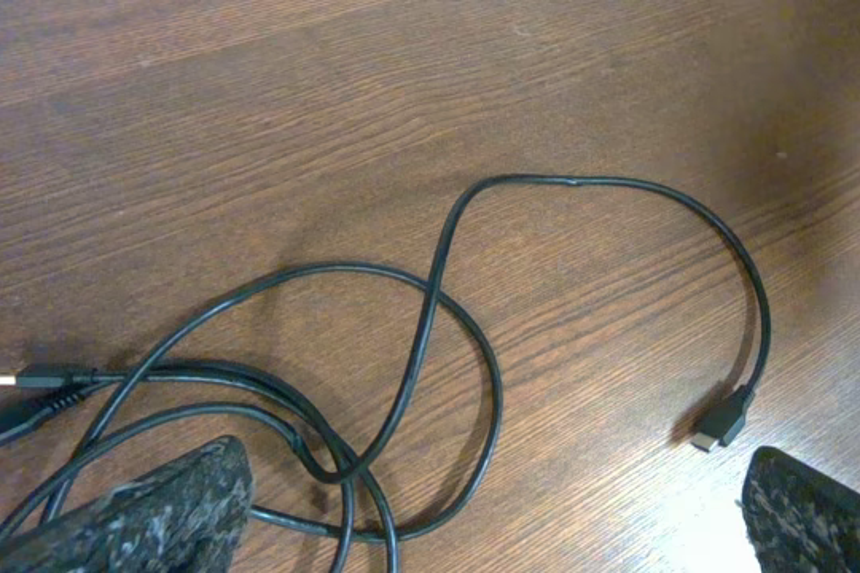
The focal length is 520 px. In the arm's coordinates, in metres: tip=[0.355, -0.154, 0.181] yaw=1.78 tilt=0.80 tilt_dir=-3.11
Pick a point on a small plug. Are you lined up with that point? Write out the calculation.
Small plug: pixel (720, 424)
Where the gripper would land if lowered straight down: (437, 465)
Error right in the picture: about 0.165 m
Error up in the picture: about 0.025 m
Picture right, in the arm's axes = (cos(yaw), sin(yaw)) = (cos(1.78), sin(1.78)) = (-0.208, 0.978)
Picture up, in the arm's axes = (-sin(yaw), cos(yaw)) = (-0.978, -0.208)
Move = error right * picture right + error up * picture up = 0.165 * (-0.208, 0.978) + 0.025 * (-0.978, -0.208) = (-0.059, 0.156) m
New position = tip + move = (0.355, -0.154) + (-0.059, 0.156) = (0.296, 0.002) m
Length of the move = sqrt((-0.059)^2 + 0.156^2) = 0.167 m
Lined up (within 0.02 m)? 0.167 >= 0.02, so no
